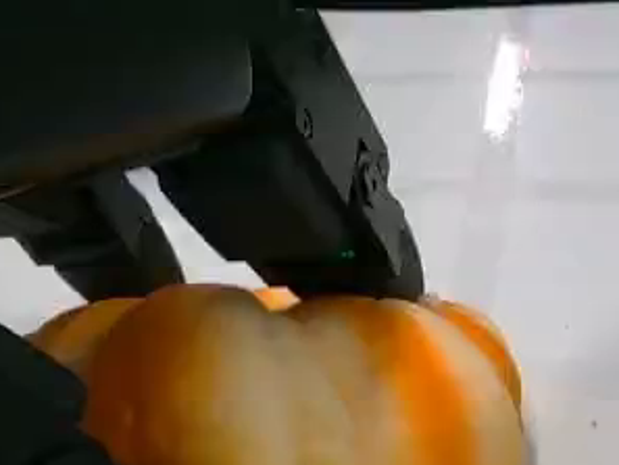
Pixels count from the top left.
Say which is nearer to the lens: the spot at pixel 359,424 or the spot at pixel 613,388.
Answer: the spot at pixel 359,424
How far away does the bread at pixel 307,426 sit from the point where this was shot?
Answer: 129 mm
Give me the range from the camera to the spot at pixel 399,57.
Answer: 378 mm
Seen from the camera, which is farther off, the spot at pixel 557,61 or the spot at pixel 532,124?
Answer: the spot at pixel 557,61
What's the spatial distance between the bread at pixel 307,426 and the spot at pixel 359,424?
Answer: 10 mm
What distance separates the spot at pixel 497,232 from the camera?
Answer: 249 mm
